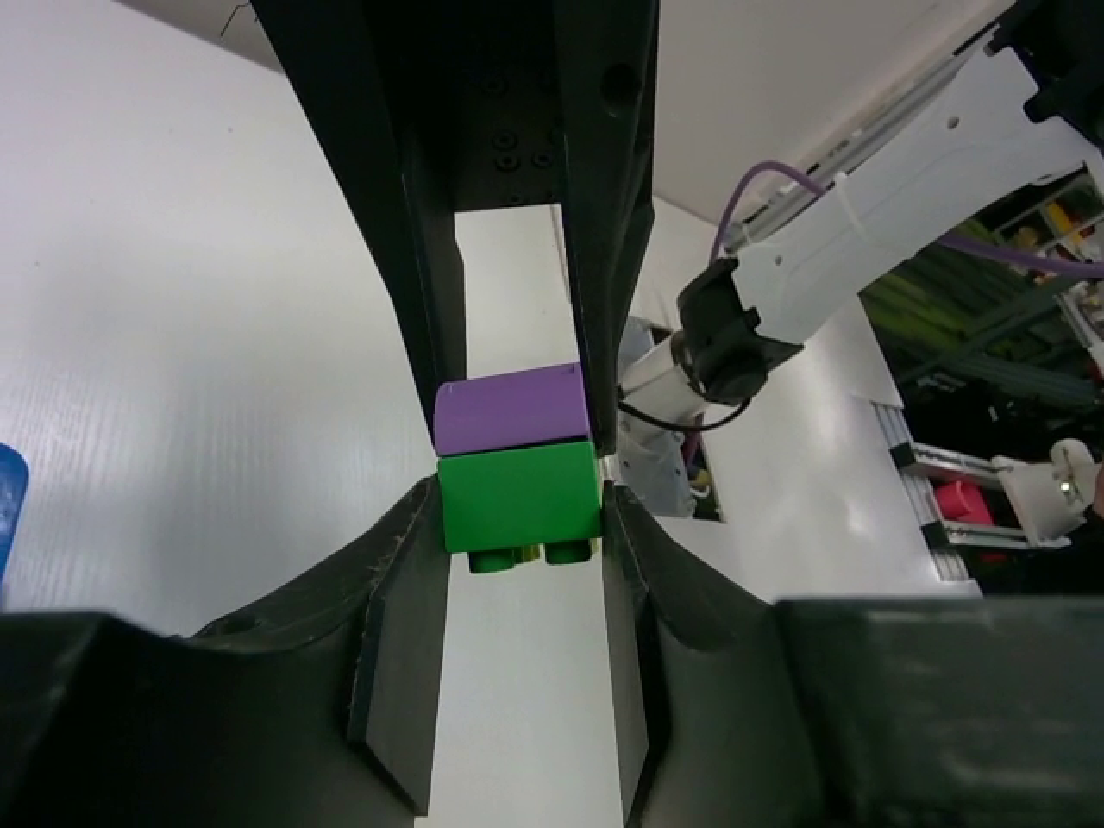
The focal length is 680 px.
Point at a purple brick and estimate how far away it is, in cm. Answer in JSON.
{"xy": [535, 406], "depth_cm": 14.2}
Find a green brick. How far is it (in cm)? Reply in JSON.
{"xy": [530, 495], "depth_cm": 13.5}
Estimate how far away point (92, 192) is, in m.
0.388
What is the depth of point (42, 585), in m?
0.295
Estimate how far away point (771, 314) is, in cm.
44.4
